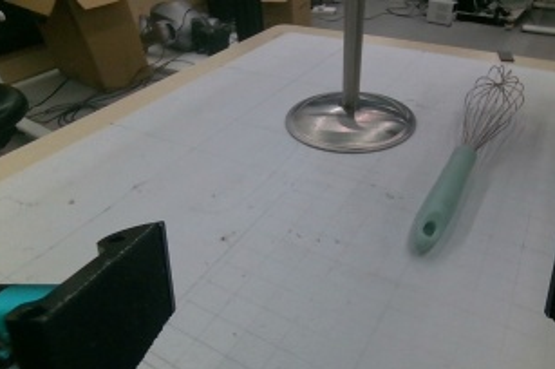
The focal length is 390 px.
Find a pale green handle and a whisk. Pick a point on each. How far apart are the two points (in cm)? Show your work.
Pale green handle: pixel (440, 203), depth: about 30.4 cm
Whisk: pixel (494, 100), depth: about 49.7 cm
Difference across the image: about 18.8 cm
Depth difference = 49.7 - 30.4 = 19.3 cm
Straight-line distance = sqrt(difference across the image^2 + depth difference^2) = sqrt(18.8^2 + 19.3^2) = 26.9 cm
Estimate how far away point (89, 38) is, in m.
1.951
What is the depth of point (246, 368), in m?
0.228
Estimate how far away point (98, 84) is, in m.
2.118
